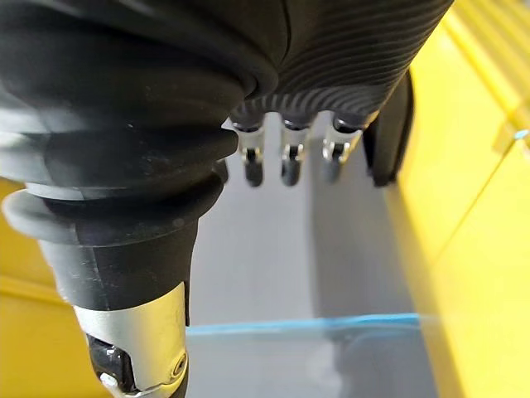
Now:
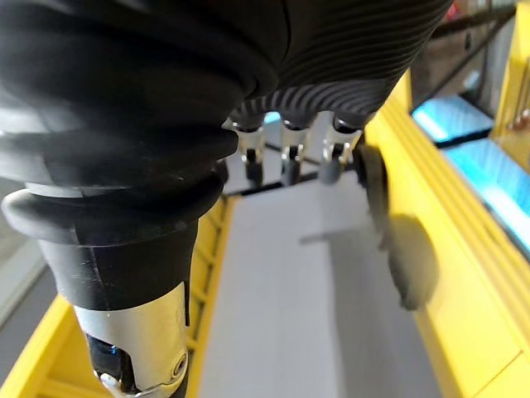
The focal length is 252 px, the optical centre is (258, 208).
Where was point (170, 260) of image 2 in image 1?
on the gripper
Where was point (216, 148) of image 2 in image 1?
on the gripper
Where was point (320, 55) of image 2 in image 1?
on the gripper
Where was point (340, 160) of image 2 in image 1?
on the gripper
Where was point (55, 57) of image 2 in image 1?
on the gripper
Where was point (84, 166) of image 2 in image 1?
on the gripper
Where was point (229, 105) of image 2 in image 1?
on the gripper
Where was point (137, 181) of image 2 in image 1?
on the gripper
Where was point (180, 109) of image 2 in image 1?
on the gripper
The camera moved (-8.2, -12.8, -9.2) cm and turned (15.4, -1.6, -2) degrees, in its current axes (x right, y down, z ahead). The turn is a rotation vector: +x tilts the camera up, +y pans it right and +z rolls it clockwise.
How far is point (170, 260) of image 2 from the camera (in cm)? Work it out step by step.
Match in image 1: it moves with the camera, so can't triangulate
Depth by eye ≈ 6.6 cm
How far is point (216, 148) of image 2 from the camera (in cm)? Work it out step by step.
Match in image 1: it moves with the camera, so can't triangulate
Depth by eye ≈ 6.1 cm
